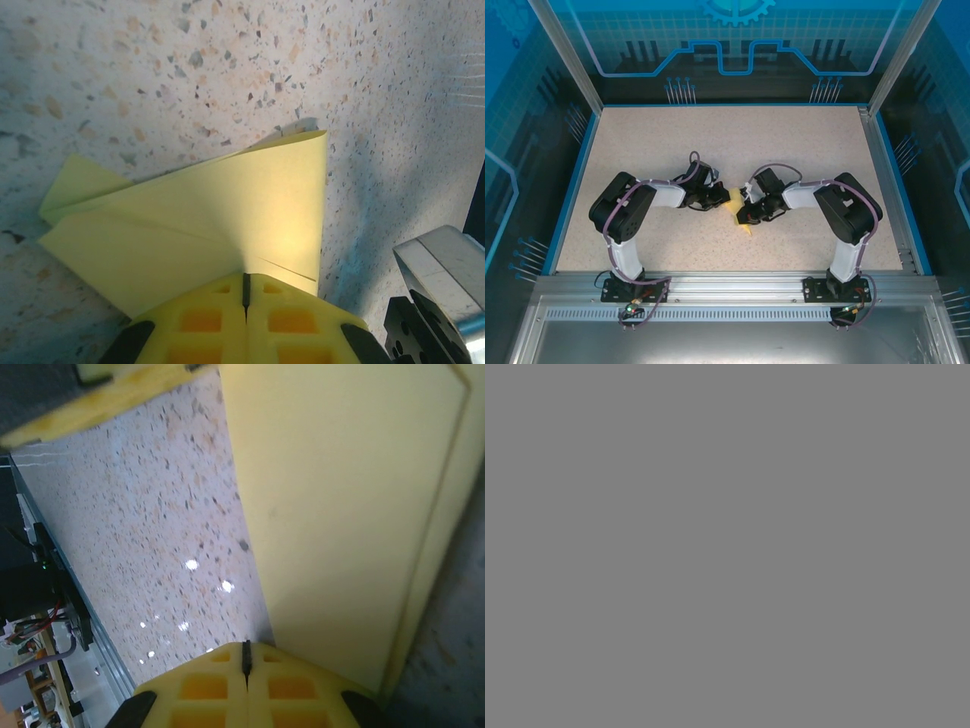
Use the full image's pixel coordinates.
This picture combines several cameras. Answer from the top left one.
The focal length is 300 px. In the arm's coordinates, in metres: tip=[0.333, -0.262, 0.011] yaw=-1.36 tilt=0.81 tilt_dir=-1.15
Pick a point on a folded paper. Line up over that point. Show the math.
Folded paper: pixel (227, 204)
Going straight down, the gripper lands at: (240, 286)
Gap right in the picture ≈ -0.007 m
Gap up in the picture ≈ 0.031 m
Picture right, in the arm's axes = (cos(yaw), sin(yaw)) = (cos(-1.36), sin(-1.36)) = (0.209, -0.978)
Picture up, in the arm's axes = (-sin(yaw), cos(yaw)) = (0.978, 0.209)
Move = gap right × picture right + gap up × picture up = -0.007 × (0.209, -0.978) + 0.031 × (0.978, 0.209) = (0.029, 0.013) m
New position = tip + move = (0.333, -0.262) + (0.029, 0.013) = (0.362, -0.249) m
Length of the move = √(0.029² + 0.013²) = 0.032 m
Already lined up (within 0.02 m)? 0.032 ≥ 0.02, so no
